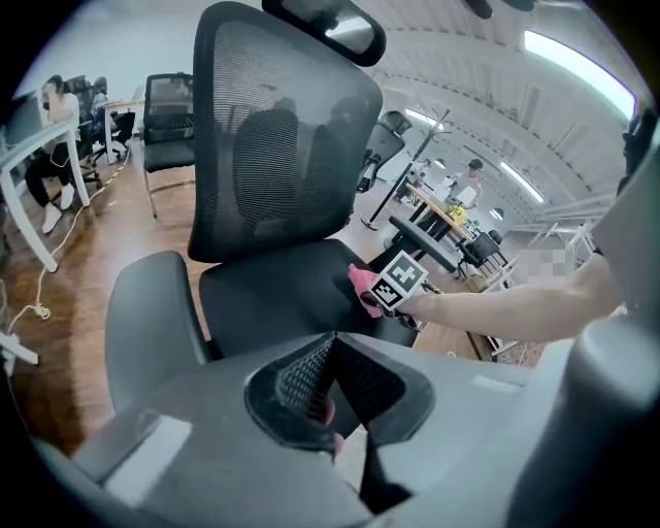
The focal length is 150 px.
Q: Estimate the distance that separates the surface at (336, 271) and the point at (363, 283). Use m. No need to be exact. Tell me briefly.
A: Somewhere around 0.09 meters.
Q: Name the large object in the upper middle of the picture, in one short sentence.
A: It is a black office chair with a mesh back.
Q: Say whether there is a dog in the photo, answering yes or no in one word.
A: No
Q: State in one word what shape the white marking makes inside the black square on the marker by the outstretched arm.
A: Cross
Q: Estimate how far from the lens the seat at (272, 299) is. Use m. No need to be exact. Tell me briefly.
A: Approximately 0.32 meters.
